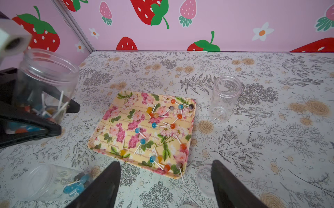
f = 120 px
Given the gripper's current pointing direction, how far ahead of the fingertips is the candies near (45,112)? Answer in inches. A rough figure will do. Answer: 3 in.
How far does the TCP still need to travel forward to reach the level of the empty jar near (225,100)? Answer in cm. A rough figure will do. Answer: 16 cm.
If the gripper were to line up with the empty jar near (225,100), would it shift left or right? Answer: Right.
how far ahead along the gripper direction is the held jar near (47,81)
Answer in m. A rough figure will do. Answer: 0.08 m.
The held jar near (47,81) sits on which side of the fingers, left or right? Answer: Left.
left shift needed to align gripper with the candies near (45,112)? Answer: Yes.
